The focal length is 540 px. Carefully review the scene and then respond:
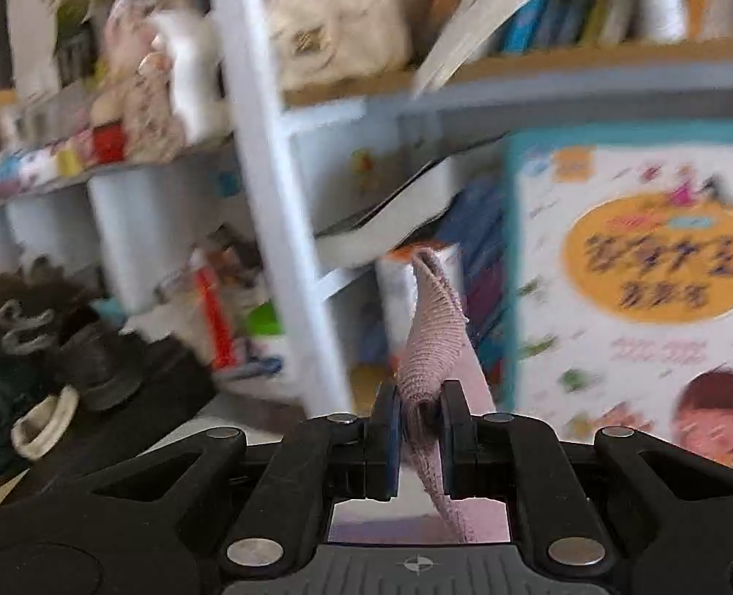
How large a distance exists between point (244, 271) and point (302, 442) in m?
0.694

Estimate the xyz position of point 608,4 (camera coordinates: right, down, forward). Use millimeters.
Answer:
(173, -212, 329)

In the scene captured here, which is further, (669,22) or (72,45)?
(72,45)

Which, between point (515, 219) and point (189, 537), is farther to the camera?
point (515, 219)

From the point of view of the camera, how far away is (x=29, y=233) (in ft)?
3.136

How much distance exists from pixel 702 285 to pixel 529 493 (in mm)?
322

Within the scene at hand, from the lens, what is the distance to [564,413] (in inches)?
14.98

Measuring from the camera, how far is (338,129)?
0.543m

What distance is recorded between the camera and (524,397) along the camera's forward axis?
1.304 feet

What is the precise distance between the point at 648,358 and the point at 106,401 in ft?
1.769

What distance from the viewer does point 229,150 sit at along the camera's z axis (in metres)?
0.865

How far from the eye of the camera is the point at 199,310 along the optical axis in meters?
0.710

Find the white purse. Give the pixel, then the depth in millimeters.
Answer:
(331,10), 370 millimeters

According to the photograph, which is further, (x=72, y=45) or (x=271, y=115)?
(x=72, y=45)

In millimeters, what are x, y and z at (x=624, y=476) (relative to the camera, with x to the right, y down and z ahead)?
(37, 27, 72)

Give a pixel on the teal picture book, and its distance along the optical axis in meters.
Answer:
[668, 288], 0.331 meters

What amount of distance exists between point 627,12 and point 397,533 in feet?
1.369

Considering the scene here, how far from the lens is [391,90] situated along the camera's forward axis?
37.2 cm

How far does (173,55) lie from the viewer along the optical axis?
43.0 cm
